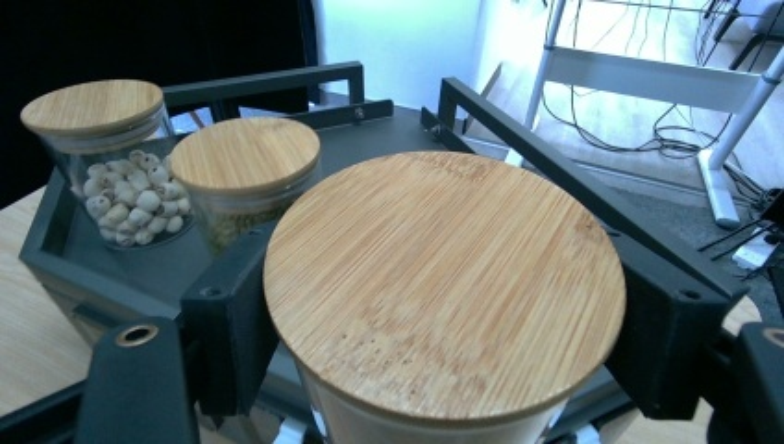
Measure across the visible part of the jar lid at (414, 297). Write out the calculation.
True size ≈ 6.0 cm
Opposite edges: (267, 297), (624, 297)
Apparent size = 624 - 267 = 357 px
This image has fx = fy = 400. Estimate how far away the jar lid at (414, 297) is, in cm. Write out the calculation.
Depth = focal length × true size / apparent size = 400 × 6.0 / 357 = 6.7 cm
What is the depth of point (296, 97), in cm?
145.9
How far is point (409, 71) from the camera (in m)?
1.743
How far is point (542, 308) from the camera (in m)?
0.064
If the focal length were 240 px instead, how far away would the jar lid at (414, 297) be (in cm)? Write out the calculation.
Depth = focal length × true size / apparent size = 240 × 6.0 / 357 = 4.0 cm
